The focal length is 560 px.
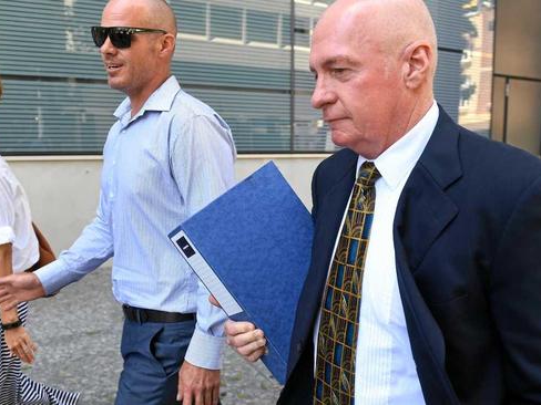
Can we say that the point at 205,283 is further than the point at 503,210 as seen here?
Yes

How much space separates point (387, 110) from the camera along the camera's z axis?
1.18 m

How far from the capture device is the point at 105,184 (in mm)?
2256

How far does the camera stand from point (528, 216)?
1.00 metres

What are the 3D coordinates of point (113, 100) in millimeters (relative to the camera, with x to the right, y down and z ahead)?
(-1978, -1292, 7060)

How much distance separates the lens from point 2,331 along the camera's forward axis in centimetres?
279

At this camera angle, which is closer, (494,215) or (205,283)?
(494,215)

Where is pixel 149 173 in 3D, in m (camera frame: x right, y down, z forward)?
(-0.44, -0.11, 2.02)

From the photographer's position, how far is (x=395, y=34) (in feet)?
3.72

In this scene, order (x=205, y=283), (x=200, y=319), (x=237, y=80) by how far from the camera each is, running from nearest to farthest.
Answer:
(x=205, y=283) → (x=200, y=319) → (x=237, y=80)

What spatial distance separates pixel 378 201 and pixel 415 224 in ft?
0.47

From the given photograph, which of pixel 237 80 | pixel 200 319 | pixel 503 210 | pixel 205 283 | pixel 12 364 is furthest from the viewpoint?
pixel 237 80

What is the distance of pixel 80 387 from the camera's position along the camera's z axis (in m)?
3.71

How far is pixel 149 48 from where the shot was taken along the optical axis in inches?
85.5

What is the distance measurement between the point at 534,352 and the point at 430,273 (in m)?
0.23

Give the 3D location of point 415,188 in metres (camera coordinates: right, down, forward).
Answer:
(0.29, -0.03, 1.15)

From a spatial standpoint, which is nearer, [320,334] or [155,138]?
[320,334]

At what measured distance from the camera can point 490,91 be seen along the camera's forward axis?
33.7ft

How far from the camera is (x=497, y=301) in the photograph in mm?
1048

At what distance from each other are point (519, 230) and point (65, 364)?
3.80m

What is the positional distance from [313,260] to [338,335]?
197 mm

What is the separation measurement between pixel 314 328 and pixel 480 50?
9851 millimetres

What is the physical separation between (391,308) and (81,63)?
654cm
